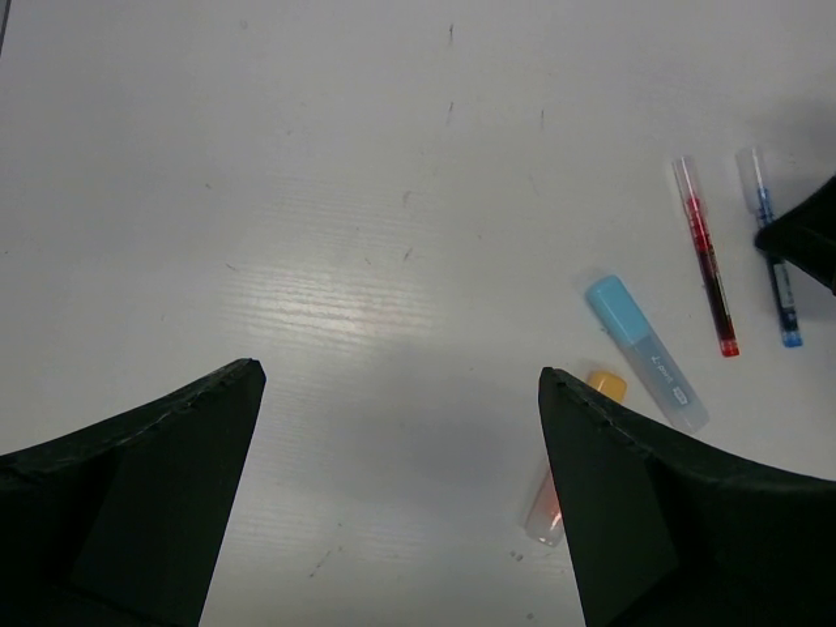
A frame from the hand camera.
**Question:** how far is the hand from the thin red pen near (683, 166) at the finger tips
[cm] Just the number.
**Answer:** 30.7

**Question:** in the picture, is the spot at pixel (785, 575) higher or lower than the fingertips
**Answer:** lower

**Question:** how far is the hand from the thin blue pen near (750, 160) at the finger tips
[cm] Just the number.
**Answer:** 34.4

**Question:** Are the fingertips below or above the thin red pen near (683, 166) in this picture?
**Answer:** below

